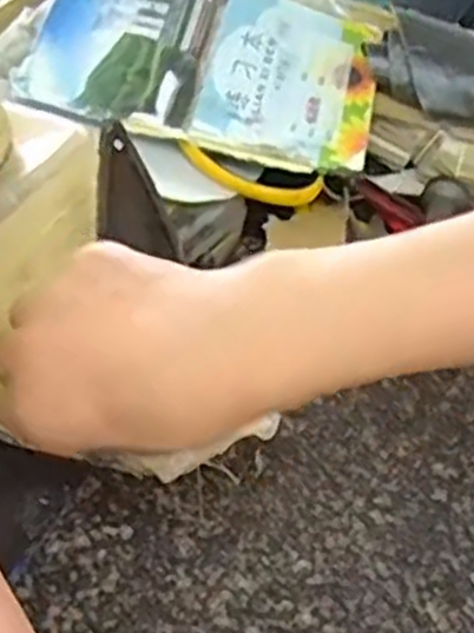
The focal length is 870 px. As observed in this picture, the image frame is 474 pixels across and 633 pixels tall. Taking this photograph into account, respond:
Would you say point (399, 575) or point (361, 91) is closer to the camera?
point (399, 575)

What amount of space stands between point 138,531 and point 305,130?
0.268 meters

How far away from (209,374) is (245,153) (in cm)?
25.9

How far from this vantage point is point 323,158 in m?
0.518

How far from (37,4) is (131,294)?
35.1cm

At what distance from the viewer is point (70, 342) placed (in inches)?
12.01

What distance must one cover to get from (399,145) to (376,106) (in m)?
0.029

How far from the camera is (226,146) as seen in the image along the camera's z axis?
514 millimetres

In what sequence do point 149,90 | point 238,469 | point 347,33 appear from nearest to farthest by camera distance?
point 238,469, point 149,90, point 347,33

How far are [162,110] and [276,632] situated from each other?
1.015ft

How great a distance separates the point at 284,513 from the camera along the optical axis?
40.0 cm

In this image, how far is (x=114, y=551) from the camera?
1.264 ft

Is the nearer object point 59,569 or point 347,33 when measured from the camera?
point 59,569

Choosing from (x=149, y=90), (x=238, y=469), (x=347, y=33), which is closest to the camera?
(x=238, y=469)

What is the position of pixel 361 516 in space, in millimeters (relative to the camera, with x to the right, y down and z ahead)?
(58, 94, 399)

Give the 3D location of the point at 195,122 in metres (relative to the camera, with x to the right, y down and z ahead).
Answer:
(-0.024, -0.115, 0.522)

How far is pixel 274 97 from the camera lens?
21.50 inches

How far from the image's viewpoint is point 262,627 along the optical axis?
0.362m

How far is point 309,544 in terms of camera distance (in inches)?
15.31

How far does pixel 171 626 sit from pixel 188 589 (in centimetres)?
1.7

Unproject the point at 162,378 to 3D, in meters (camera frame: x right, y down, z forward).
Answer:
(-0.025, 0.021, 0.290)

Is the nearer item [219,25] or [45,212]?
[45,212]

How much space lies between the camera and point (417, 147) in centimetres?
56.3
